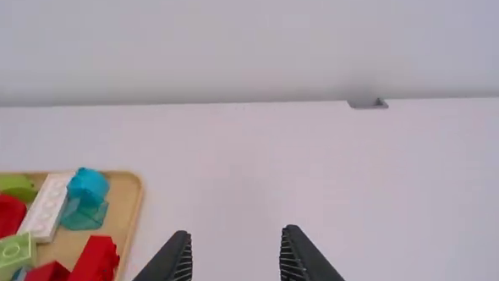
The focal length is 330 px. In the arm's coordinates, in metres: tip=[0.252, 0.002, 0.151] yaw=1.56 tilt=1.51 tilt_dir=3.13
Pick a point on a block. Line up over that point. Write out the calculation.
Block: at (13, 253)
Where the gripper would land: below the image
Offset right in the image ~ -0.200 m
Offset up in the image ~ 0.133 m
Image right, in the arm's axes = (cos(yaw), sin(yaw)) = (cos(1.56), sin(1.56)) = (0.011, 1.000)
Image up, in the arm's axes = (-sin(yaw), cos(yaw)) = (-1.000, 0.011)
Move = offset right * image right + offset up * image up = -0.200 * (0.011, 1.000) + 0.133 * (-1.000, 0.011) = (-0.135, -0.199) m
Target = tip + move = (0.252, 0.002) + (-0.135, -0.199) = (0.117, -0.197) m
Distance to move = sqrt((-0.135)**2 + (-0.199)**2) = 0.240 m
Lined up already (within 0.02 m)? 0.240 >= 0.02, so no
